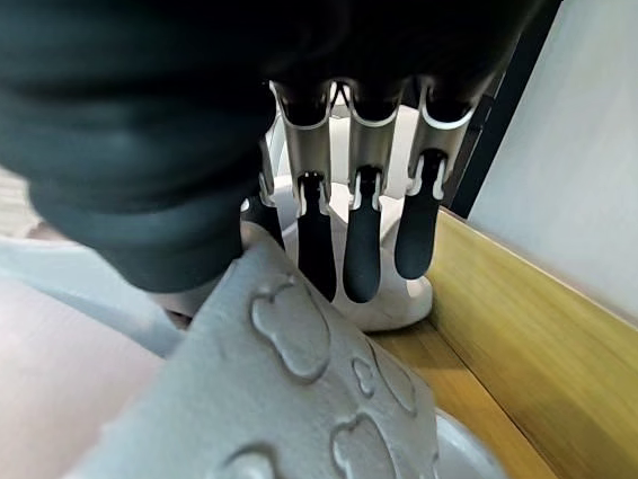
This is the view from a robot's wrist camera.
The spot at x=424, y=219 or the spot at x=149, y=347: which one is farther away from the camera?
spot at x=149, y=347

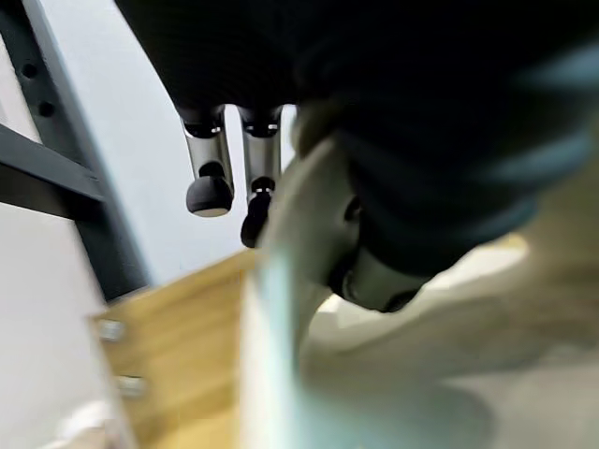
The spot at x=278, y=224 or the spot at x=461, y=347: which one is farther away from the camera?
spot at x=461, y=347

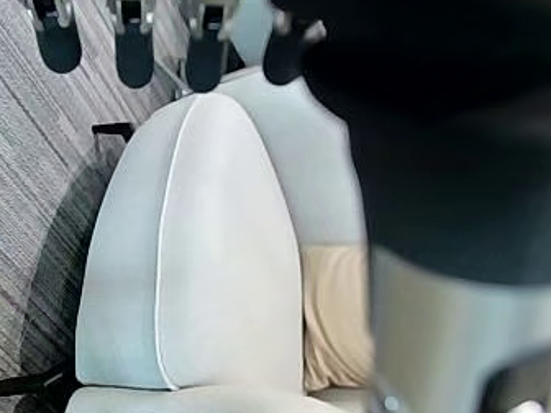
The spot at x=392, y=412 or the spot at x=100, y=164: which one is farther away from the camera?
spot at x=100, y=164

